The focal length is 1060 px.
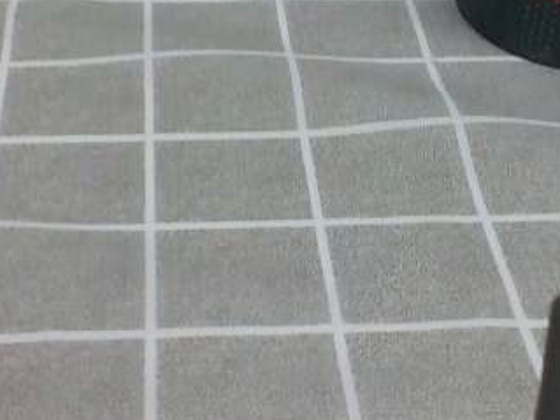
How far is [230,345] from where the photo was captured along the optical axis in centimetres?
27.1

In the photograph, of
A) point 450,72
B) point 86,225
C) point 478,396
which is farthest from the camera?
point 450,72

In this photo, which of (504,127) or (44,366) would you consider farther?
(504,127)

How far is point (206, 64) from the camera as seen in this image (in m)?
0.359

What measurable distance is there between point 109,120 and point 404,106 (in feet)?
0.309

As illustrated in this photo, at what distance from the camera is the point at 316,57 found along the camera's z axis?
360 millimetres

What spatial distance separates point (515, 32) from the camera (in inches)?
14.11

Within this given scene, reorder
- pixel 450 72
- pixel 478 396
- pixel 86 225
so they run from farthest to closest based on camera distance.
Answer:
pixel 450 72, pixel 86 225, pixel 478 396

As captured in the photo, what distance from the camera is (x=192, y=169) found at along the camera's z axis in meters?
0.320

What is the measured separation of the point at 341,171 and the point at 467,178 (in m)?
0.037

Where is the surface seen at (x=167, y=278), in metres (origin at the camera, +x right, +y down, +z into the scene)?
(-0.030, 0.018, 0.288)

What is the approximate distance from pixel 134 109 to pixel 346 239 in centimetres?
8.9

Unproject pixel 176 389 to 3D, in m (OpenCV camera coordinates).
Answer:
(-0.025, 0.043, 0.261)

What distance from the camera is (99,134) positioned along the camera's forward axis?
1.090 ft

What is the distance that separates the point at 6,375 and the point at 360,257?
0.098 metres

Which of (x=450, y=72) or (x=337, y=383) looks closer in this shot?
(x=337, y=383)

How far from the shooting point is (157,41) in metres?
0.369

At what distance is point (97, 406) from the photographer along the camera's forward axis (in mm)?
258

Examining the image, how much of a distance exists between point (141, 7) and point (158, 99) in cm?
5.6

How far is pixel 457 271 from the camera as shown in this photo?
0.943ft

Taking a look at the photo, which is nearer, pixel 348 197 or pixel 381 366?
pixel 381 366

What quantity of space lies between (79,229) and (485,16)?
0.160 meters

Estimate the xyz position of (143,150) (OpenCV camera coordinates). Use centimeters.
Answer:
(-4.2, -1.8, 32.6)
